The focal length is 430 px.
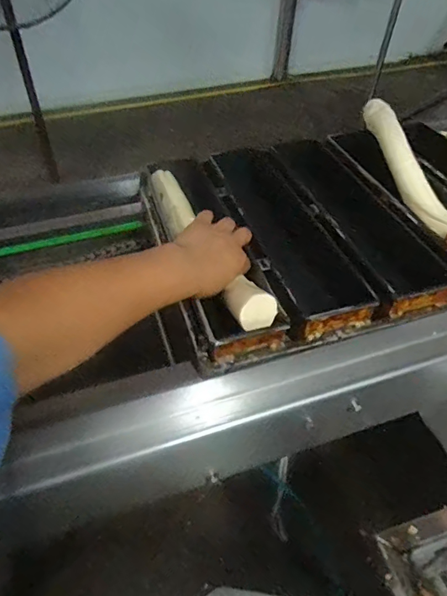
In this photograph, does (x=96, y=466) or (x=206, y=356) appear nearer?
(x=96, y=466)

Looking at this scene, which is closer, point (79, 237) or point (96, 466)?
point (96, 466)

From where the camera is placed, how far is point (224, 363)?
474mm

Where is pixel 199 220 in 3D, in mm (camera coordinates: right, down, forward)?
(-28, -89, 491)

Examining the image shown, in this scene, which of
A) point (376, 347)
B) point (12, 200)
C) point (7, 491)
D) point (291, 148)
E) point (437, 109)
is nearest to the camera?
point (7, 491)

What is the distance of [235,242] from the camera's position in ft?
1.616

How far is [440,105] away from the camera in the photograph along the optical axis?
5.291 feet

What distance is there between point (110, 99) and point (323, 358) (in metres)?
2.490

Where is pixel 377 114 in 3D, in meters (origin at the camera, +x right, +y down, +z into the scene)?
(0.276, -0.331, 0.770)

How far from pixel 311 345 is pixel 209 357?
0.118 metres

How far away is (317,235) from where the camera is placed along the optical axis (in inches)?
25.16

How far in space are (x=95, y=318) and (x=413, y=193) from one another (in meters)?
0.530

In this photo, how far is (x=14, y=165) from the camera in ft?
2.079

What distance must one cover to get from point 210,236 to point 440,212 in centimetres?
38.0

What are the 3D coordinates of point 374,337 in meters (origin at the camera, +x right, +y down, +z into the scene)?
(0.184, 0.048, 0.533)

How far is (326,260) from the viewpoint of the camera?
64.6 cm

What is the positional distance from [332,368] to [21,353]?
14.08 inches

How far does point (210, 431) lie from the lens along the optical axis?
46.6 cm

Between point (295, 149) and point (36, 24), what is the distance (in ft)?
5.736

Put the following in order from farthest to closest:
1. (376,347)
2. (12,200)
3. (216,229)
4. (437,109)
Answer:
(437,109) > (12,200) > (376,347) > (216,229)

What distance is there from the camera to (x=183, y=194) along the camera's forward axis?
687 mm

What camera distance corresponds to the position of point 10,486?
0.408 m

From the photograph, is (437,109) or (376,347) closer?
(376,347)
